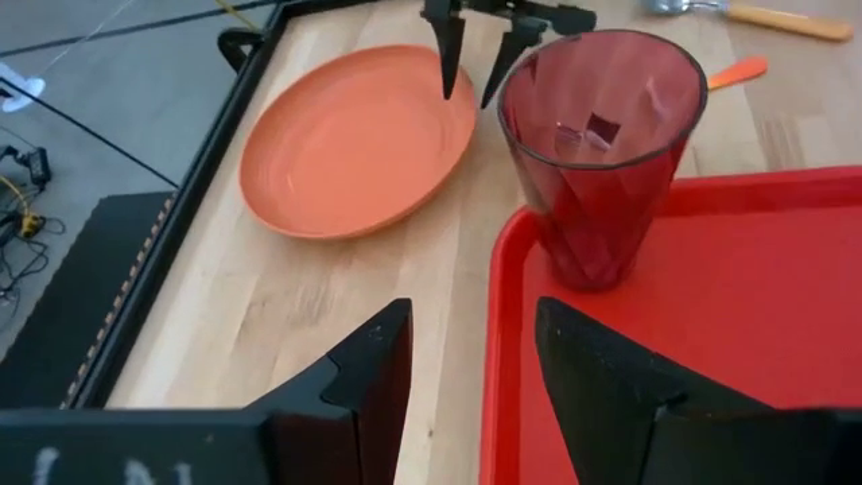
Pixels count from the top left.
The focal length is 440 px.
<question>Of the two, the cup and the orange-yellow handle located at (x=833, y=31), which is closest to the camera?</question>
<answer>The cup</answer>
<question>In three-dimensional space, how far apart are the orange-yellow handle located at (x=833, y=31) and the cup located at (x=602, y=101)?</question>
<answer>30.2cm</answer>
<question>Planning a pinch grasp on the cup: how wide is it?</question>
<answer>8.8cm</answer>
